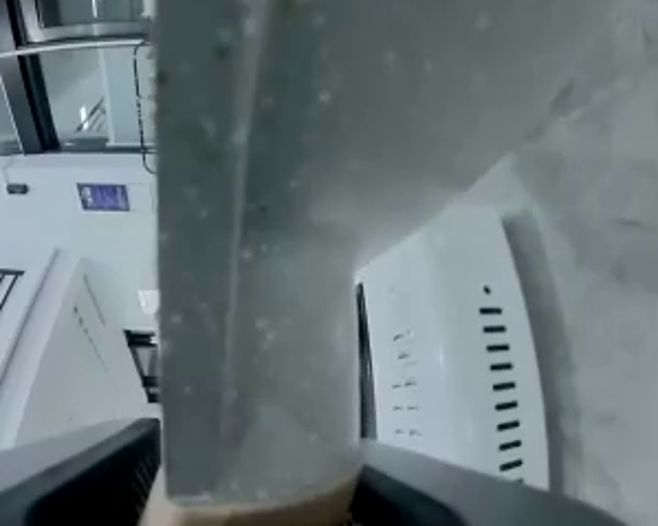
- Distance of the spot at (36,196) from the lens? Say it as you would aloud.
- two hundred ten centimetres
- Distance of the spot at (58,403) from the lens? Say it as you would aloud.
- two hundred fifty-five centimetres
- Distance of the spot at (104,364) from the lens? Say it as you would aloud.
- three hundred ninety-four centimetres
